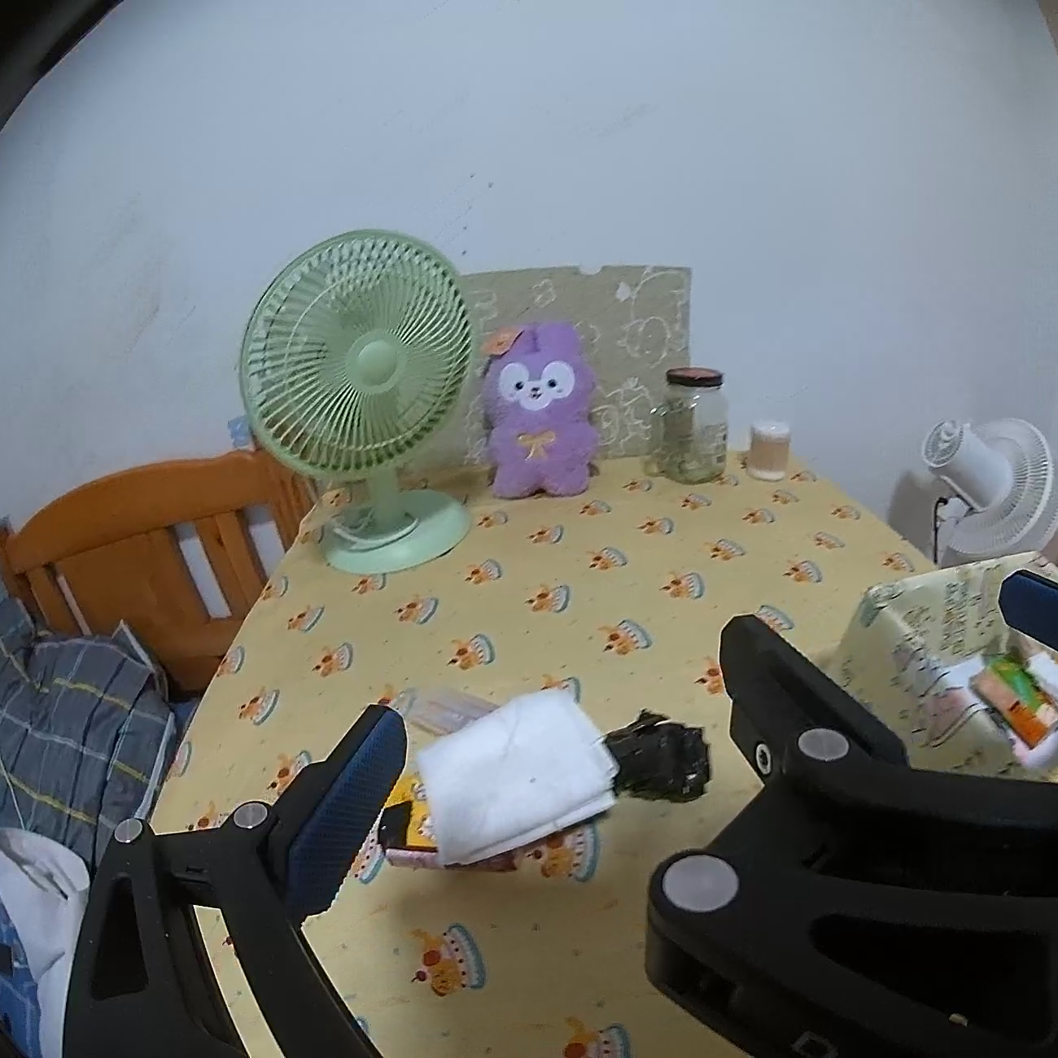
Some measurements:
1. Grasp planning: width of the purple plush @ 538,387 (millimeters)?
~125 mm
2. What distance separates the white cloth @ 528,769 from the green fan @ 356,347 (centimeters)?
~32.9 cm
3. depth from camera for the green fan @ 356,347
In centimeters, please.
~32.9 cm
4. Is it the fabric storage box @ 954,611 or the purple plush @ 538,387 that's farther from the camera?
the purple plush
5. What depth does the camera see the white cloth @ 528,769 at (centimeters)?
~21.6 cm
